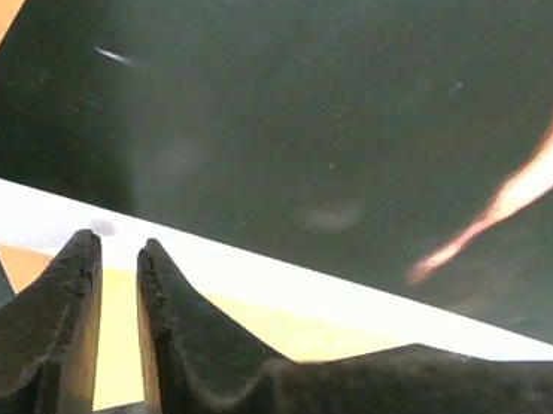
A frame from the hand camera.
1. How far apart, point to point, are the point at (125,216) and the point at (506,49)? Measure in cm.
approx 9.2 centimeters
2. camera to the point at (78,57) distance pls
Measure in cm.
The point at (78,57) sits about 11.7 centimeters away.
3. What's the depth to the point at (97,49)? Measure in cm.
Maybe 11.7 centimeters.
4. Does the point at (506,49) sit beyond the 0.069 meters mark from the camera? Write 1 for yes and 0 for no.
1
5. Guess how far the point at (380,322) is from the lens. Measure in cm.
Looks like 23.0 centimeters.
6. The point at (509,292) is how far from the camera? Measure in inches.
Close to 9.4 inches.
